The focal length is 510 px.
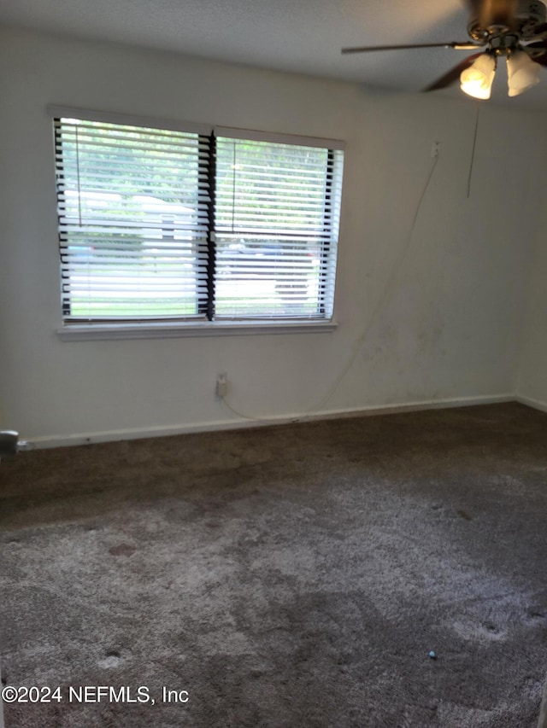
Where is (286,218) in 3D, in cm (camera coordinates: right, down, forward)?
(9, -97, 343)

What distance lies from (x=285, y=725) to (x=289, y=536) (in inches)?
36.9

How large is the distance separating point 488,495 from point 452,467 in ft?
1.16

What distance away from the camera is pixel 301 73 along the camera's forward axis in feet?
10.6

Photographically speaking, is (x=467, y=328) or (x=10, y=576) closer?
(x=10, y=576)

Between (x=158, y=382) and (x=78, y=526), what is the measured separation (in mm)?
1182

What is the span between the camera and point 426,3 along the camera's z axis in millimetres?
2193

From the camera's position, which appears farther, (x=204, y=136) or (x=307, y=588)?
(x=204, y=136)

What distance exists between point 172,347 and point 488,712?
2500 mm

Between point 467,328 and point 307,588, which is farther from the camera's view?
point 467,328

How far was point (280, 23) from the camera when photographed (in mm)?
2451

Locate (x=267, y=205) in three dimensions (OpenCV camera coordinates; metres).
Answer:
(-0.04, -1.04, 3.35)

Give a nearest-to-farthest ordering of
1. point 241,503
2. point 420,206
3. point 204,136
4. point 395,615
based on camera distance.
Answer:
point 395,615
point 241,503
point 204,136
point 420,206

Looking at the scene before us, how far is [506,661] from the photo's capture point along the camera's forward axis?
1704mm

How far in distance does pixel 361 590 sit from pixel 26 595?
126 cm

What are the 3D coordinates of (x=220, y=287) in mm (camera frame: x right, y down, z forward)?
(-349, -502, 3361)

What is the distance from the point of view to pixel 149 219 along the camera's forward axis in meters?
3.09

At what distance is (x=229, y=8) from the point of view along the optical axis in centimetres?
229

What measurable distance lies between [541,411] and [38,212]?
4.03 m

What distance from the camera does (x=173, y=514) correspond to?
249 centimetres

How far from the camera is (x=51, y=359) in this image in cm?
307

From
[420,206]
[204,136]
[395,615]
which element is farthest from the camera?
[420,206]

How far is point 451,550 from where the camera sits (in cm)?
231
